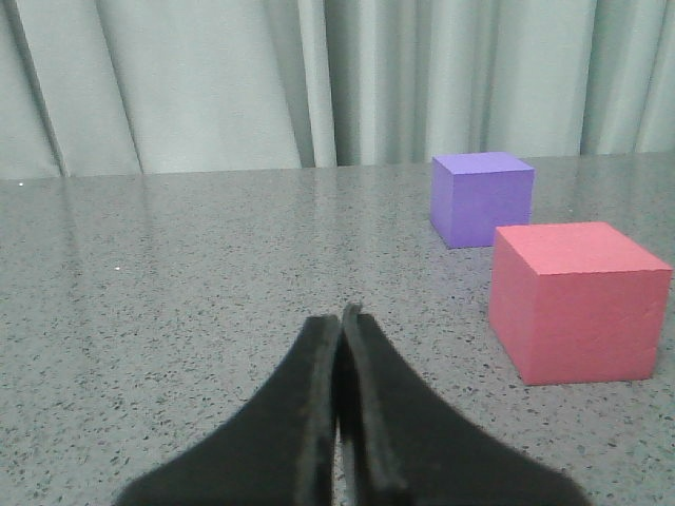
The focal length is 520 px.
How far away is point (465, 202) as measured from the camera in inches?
15.04

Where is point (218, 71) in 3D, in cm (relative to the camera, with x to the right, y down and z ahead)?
(-13.6, -18.0, 58.9)

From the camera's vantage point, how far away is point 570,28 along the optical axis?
1.952ft

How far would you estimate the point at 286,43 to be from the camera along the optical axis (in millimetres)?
592

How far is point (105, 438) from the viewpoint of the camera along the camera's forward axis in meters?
0.223

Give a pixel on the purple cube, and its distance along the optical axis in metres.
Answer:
(482, 197), 0.382 metres

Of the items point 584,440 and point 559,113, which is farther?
point 559,113

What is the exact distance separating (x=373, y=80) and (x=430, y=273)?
31.3 cm

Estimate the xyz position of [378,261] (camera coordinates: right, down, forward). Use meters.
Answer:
(0.029, 0.024, 0.377)

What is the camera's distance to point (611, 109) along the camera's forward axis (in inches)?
25.11

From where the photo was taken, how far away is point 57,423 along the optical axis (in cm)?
23.2

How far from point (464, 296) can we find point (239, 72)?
395 millimetres

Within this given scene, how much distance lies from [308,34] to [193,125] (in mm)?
172

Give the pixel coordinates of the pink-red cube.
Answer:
[574, 299]

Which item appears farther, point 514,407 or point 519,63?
point 519,63

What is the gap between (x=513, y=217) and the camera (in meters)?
0.390

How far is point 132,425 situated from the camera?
0.751ft

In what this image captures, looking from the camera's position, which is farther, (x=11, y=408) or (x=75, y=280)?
(x=75, y=280)

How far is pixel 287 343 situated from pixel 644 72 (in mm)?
570
